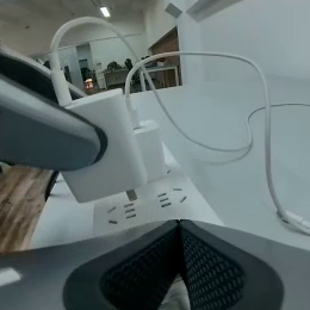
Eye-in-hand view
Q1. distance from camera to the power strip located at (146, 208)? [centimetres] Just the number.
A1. 14.2

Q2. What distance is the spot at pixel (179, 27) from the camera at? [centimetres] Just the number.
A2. 225.0

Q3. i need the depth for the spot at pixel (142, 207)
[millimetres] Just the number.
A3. 144

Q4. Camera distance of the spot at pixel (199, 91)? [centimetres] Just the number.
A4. 68.2

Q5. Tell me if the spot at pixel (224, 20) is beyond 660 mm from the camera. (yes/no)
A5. Yes

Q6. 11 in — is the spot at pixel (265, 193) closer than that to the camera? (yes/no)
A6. Yes

